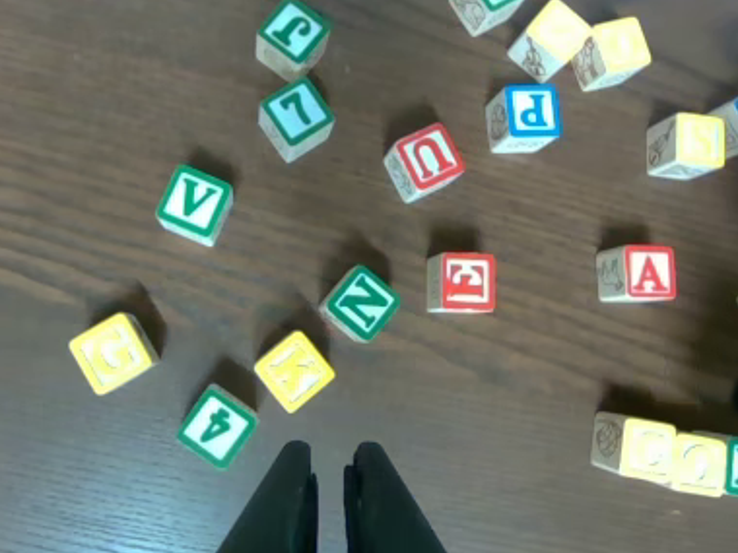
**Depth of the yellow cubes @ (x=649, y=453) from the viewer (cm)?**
34.6

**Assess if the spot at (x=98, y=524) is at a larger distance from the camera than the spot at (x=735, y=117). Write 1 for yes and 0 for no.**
0

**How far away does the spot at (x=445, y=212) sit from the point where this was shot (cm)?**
37.0

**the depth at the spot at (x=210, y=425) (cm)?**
30.5

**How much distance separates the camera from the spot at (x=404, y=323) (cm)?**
35.9

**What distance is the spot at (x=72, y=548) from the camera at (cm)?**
31.5

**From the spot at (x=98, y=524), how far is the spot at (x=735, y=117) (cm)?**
42.3

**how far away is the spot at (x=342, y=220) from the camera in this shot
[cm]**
35.8

